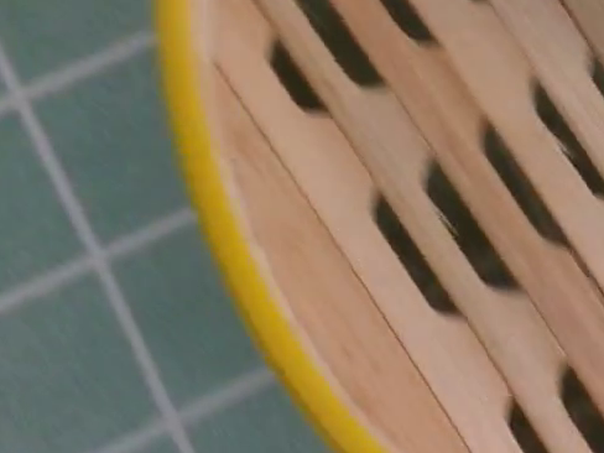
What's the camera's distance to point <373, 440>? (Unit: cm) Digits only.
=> 19.5
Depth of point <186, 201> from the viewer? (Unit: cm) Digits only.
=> 26.2
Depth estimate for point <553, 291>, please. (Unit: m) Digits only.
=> 0.232
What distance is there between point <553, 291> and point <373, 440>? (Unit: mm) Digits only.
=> 60
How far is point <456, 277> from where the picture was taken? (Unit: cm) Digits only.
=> 23.4
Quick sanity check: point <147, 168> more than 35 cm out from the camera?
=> no
